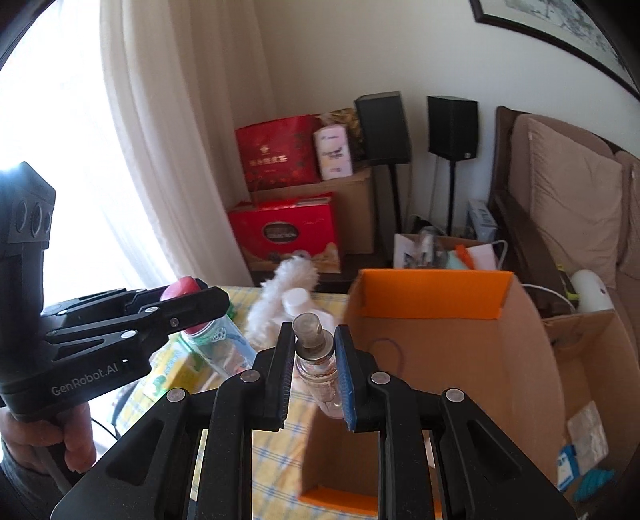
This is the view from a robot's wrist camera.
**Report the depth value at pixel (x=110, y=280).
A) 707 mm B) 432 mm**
B) 432 mm

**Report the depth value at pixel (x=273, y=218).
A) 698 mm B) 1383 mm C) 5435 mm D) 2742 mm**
A) 698 mm

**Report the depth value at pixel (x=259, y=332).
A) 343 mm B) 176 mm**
A) 343 mm

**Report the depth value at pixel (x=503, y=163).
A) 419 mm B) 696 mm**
B) 696 mm

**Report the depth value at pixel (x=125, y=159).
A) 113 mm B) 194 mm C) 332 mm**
C) 332 mm

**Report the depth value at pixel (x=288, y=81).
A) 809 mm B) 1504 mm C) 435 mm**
A) 809 mm

